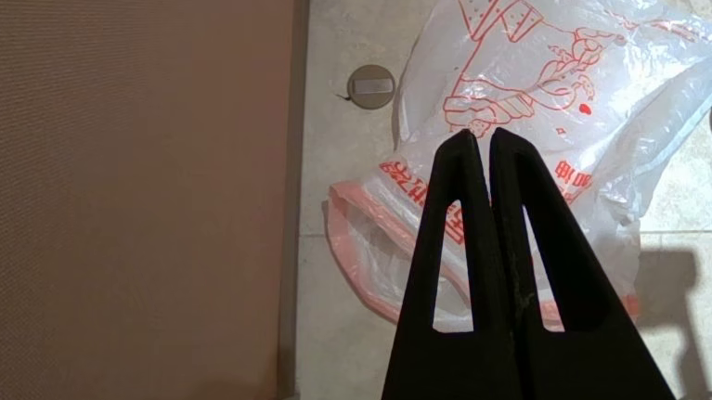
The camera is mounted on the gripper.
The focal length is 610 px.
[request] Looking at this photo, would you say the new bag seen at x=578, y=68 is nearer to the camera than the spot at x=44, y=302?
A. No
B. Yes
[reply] A.
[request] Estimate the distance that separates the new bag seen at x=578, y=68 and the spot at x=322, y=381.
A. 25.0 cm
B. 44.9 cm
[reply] B.
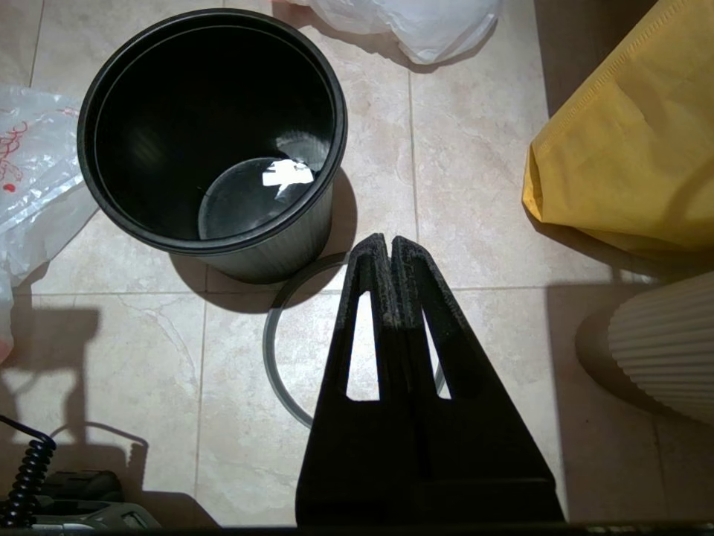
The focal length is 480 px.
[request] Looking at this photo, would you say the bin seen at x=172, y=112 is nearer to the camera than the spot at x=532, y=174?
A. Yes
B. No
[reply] A.
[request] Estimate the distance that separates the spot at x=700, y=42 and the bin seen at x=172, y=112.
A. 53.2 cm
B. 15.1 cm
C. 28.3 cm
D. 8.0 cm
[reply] A.
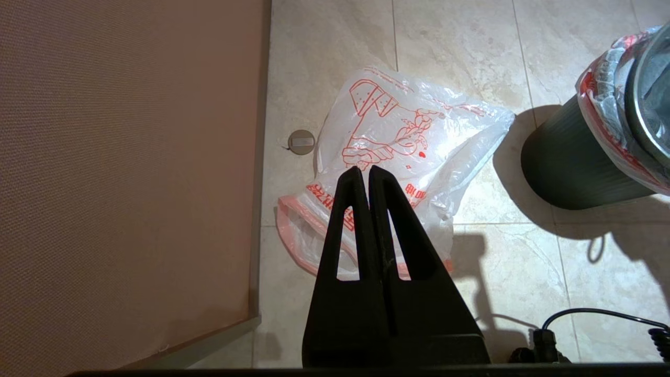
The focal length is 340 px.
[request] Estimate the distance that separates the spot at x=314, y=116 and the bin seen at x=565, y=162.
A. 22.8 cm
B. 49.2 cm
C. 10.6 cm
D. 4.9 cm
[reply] B.
